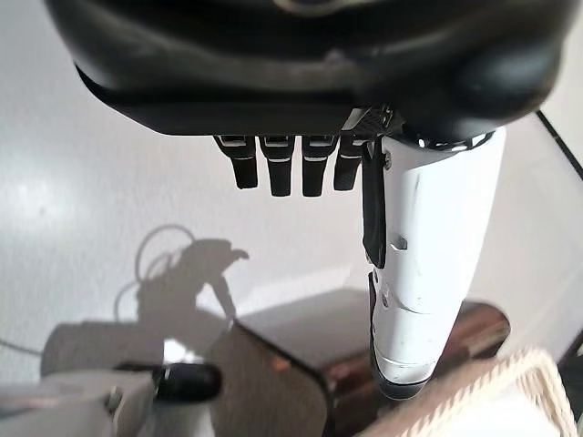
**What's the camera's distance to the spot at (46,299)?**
470 mm.

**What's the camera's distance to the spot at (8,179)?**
500 mm.

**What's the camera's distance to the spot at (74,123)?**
571 mm.

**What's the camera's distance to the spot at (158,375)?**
486 mm.

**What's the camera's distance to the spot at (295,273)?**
656 mm.

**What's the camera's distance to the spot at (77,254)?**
506 mm.

